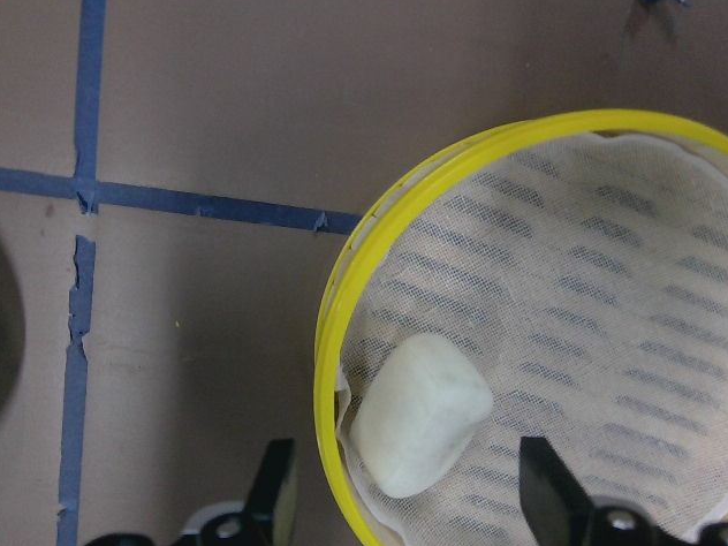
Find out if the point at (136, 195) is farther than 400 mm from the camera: No.
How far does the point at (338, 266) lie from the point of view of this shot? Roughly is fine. 240 mm, roughly.
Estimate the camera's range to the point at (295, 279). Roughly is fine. The point at (295, 279) sits about 253 mm away.
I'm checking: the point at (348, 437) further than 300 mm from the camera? No.
